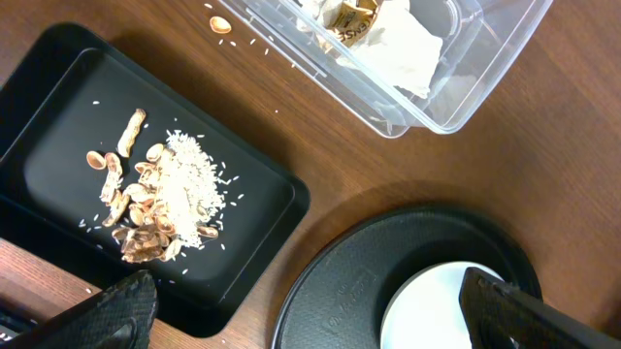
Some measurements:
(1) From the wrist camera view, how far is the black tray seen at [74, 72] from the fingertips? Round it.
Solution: 0.33 m
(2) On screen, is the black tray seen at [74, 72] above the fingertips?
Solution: yes
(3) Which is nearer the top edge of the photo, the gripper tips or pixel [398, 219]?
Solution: pixel [398, 219]
